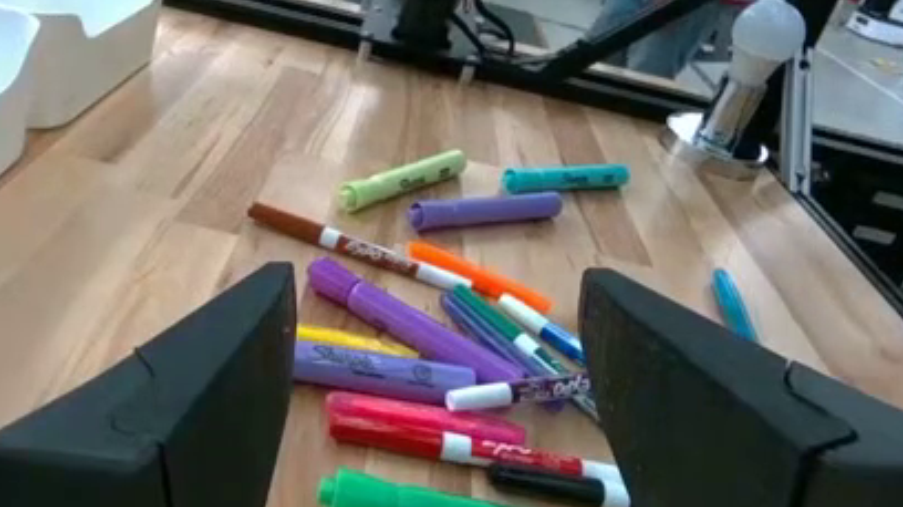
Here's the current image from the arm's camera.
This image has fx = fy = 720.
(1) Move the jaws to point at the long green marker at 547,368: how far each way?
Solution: Move 2.7 inches right and 6.0 inches down.
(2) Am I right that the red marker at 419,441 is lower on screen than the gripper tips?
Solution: Yes.
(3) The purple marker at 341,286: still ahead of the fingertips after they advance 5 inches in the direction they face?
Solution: Yes
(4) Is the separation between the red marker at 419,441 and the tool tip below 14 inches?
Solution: Yes
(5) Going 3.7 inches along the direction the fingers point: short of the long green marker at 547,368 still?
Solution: Yes
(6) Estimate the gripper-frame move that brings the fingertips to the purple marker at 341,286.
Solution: It's 1.4 inches left, 4.8 inches down and 9.1 inches forward in the gripper's frame.
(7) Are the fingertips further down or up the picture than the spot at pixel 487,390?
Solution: The fingertips are further up in the picture.
